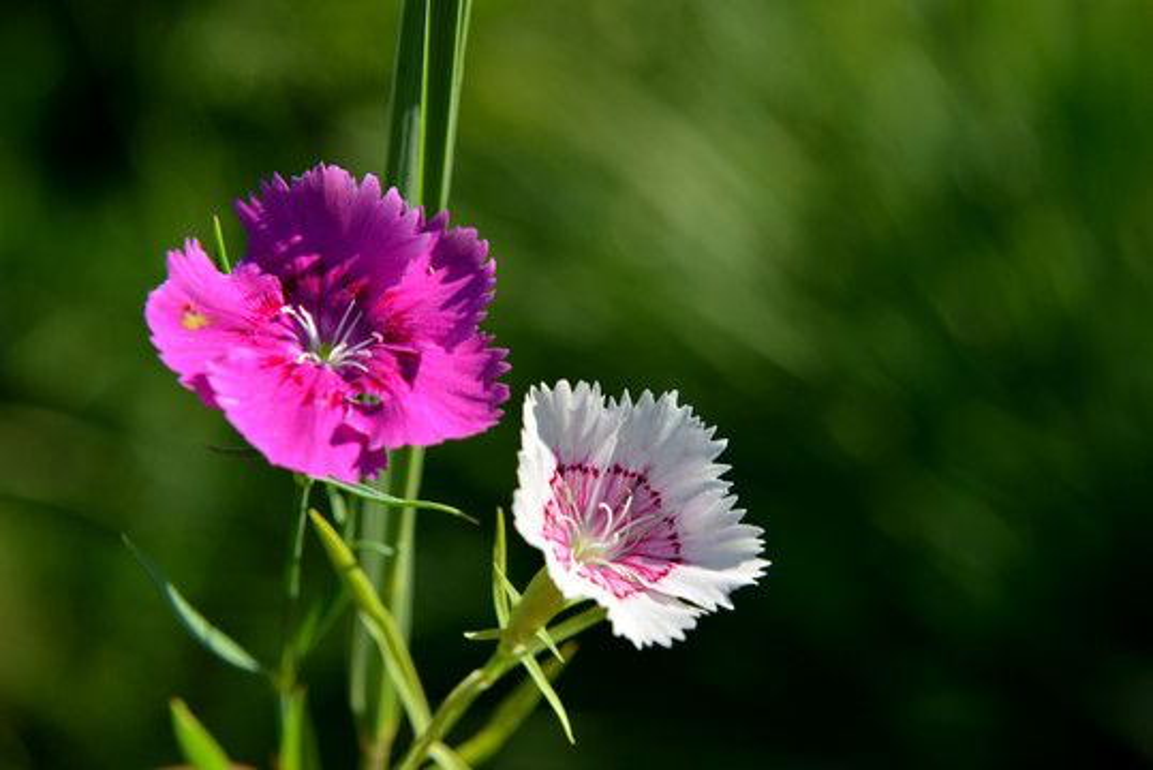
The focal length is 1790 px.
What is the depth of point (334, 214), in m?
0.152
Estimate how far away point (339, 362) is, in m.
0.153
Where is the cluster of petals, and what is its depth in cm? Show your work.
Pixel: (334, 328)
Edges: (150, 298), (501, 353)
Size in the image = sqrt((501 - 150)**2 + (353 - 298)**2) = 355 px
Real size ~ 3.0 cm
Depth = focal length * real size / size in the image = 1790 * 3.0 / 355 = 15.1 cm
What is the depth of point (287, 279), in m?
0.154
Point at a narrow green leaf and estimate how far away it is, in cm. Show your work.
Pixel: (377, 623)
Edges: (315, 512), (426, 726)
Size in the image = sqrt((426 - 315)**2 + (726 - 512)**2) = 241 px
Real size ~ 2.3 cm
Depth = focal length * real size / size in the image = 1790 * 2.3 / 241 = 17.1 cm
